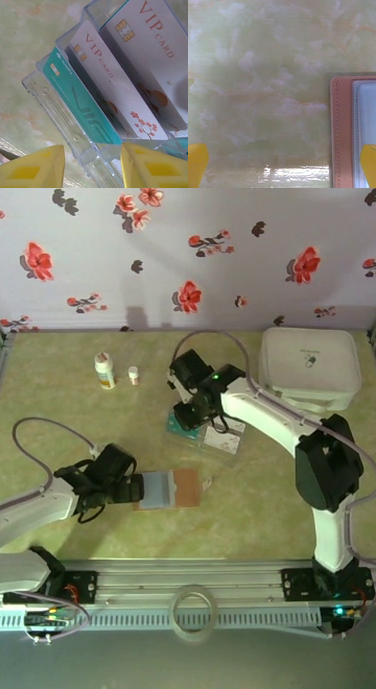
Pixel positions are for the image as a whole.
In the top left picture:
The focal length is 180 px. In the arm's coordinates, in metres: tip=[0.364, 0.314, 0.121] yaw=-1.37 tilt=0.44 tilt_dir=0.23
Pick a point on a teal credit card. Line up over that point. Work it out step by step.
Teal credit card: at (83, 105)
Going straight down, the gripper lands at: (93, 127)
Offset right in the picture ≈ -0.006 m
Offset up in the picture ≈ 0.019 m
Picture right, in the arm's axes = (cos(yaw), sin(yaw)) = (cos(-1.37), sin(-1.37)) = (0.199, -0.980)
Picture up, in the arm's axes = (-sin(yaw), cos(yaw)) = (0.980, 0.199)
Move = offset right * picture right + offset up * picture up = -0.006 * (0.199, -0.980) + 0.019 * (0.980, 0.199) = (0.017, 0.010) m
Goal = tip + move = (0.364, 0.314) + (0.017, 0.010) = (0.381, 0.324) m
Length of the move = sqrt(0.017^2 + 0.010^2) = 0.01972 m
Already lined up (within 0.02 m)? 0.01972 < 0.02, so yes
